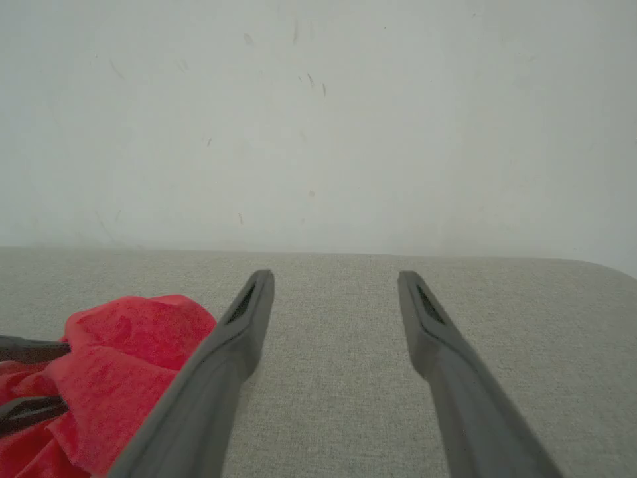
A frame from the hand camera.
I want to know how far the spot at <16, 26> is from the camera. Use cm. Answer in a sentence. The estimated depth of the spot at <16, 26> from the camera is 46 centimeters.
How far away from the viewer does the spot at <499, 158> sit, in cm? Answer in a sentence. Measured from the camera, the spot at <499, 158> is 46 centimeters away.
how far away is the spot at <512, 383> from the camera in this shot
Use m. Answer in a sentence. Seen from the camera, the spot at <512, 383> lies at a depth of 0.23 meters.
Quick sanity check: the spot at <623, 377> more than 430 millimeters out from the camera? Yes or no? no
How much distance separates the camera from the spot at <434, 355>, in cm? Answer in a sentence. The spot at <434, 355> lies at roughly 8 centimeters from the camera.
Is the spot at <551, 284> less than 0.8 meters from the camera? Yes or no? yes
